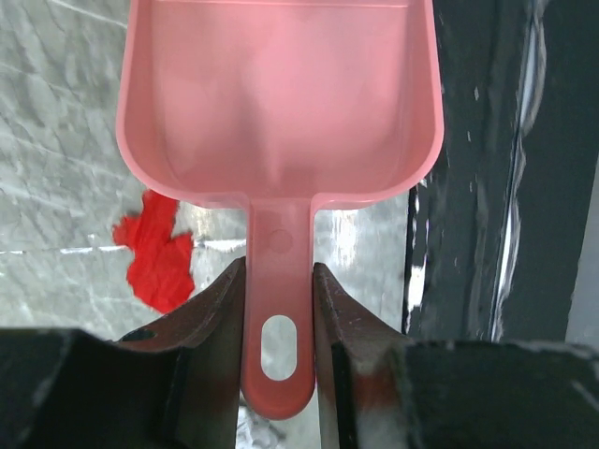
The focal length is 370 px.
### I need to know: is the point at (x=366, y=181) nearer the camera than the point at (x=172, y=231) is?
Yes

### Between the point at (x=296, y=240) and the point at (x=280, y=75), how far is it? [inches] Roughly is fine.
4in

### Tell me if the point at (x=145, y=97) is nearer to the camera than 13in.
Yes

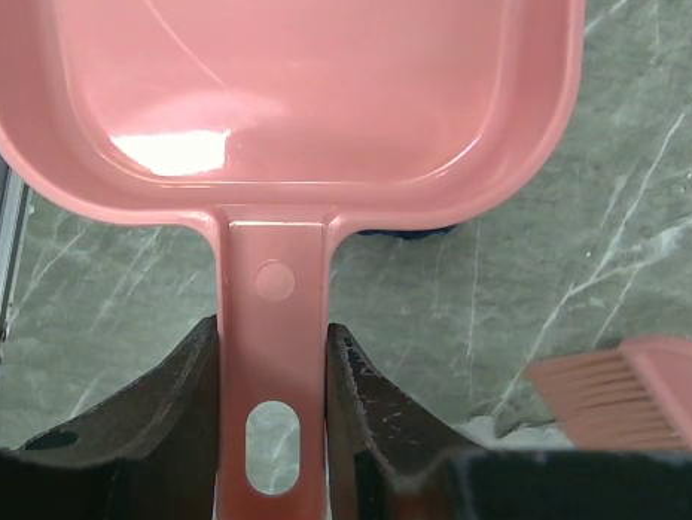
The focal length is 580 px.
### I need to know: is the point at (x=469, y=51) nearer the camera than the point at (x=604, y=252) is?
Yes

### Between the point at (x=37, y=271) and the point at (x=442, y=45), how far is it? [inches] Roughly is fine.
12in

### Tell me if the point at (x=121, y=125) is nearer to the camera than 3in.
No

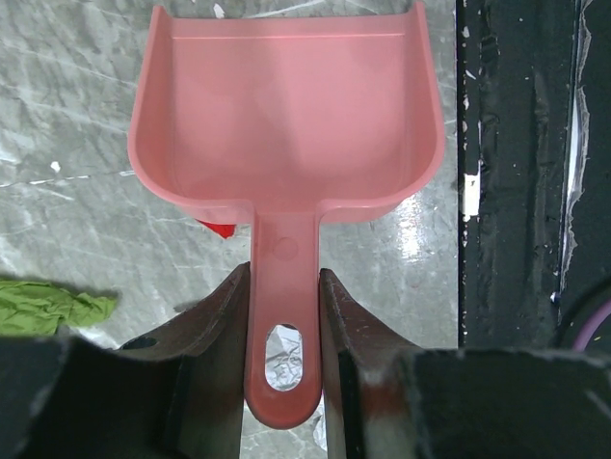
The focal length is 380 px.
### I need to know: is the point at (x=172, y=62) nearer the camera than the point at (x=125, y=221) is?
Yes

### Between the point at (x=85, y=227) and the point at (x=125, y=221), how far is it? [inches] Roughly is fine.
1in

### Tell me if the point at (x=85, y=227) is nearer to the camera than 20in.
Yes

